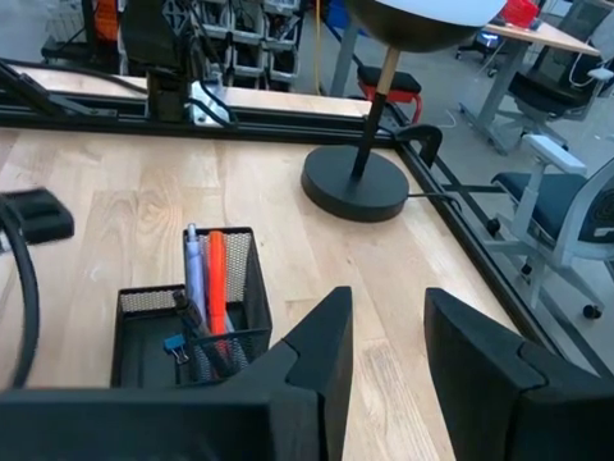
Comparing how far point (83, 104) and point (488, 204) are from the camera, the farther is point (488, 204).
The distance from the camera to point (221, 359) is 27.4 centimeters.
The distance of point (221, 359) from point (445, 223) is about 39.1 centimeters.
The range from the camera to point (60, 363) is 33.6 centimeters.
